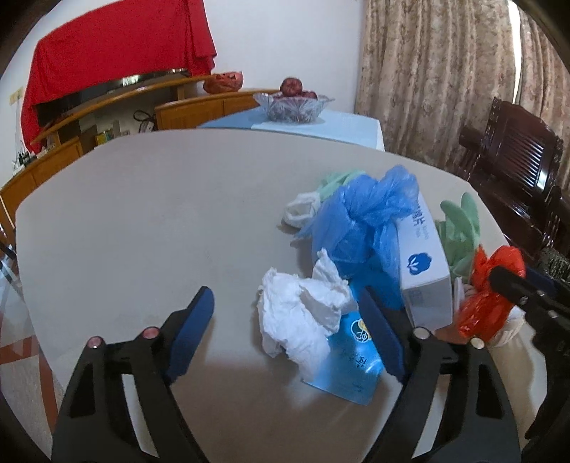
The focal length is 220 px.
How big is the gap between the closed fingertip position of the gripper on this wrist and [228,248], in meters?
0.09

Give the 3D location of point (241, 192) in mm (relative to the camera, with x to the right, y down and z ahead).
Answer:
(-60, -54, 279)

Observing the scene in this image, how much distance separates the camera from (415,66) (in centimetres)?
132.9

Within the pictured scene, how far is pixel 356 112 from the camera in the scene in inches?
86.88

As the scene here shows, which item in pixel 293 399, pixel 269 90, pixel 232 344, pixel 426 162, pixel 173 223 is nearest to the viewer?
pixel 293 399

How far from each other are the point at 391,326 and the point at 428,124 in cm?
220.0

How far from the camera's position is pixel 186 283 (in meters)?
0.17

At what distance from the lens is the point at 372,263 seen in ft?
0.49

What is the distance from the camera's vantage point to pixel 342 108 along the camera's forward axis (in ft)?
7.08

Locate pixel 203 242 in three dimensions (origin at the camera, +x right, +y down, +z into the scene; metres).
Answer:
(-0.083, 0.008, 0.205)

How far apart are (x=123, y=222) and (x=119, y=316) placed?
0.15 m

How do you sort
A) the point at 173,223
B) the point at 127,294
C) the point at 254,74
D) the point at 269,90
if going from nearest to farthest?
1. the point at 127,294
2. the point at 173,223
3. the point at 269,90
4. the point at 254,74

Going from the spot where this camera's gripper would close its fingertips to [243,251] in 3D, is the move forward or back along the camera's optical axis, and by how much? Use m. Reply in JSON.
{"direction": "forward", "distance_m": 0.067}

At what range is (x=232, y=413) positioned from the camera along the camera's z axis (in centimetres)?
9.3

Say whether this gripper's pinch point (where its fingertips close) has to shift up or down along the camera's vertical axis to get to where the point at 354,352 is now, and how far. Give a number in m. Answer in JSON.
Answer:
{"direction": "down", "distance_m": 0.041}

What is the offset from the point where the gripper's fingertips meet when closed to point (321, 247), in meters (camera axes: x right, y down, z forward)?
(0.024, -0.025, 0.024)

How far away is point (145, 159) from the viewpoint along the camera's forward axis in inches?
15.98

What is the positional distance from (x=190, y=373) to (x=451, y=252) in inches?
10.23

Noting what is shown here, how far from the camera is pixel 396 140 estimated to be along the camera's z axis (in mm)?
1912

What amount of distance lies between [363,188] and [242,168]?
0.25 meters

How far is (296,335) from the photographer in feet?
0.32

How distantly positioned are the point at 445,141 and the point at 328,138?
68.16 inches

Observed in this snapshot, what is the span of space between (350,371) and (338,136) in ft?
1.77

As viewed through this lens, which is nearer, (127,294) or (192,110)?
(127,294)

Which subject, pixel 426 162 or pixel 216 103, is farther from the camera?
pixel 426 162

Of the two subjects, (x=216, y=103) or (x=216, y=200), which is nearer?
(x=216, y=200)

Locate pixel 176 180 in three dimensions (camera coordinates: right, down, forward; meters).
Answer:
(-0.176, -0.085, 0.311)
